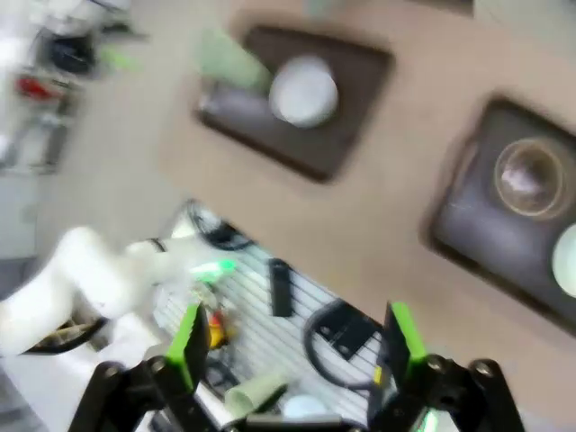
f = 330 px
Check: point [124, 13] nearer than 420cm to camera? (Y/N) Y.
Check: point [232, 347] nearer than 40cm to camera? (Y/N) N.
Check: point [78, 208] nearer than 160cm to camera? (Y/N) N.
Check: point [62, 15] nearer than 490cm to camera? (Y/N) Y.
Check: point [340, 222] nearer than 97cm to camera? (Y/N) Y.
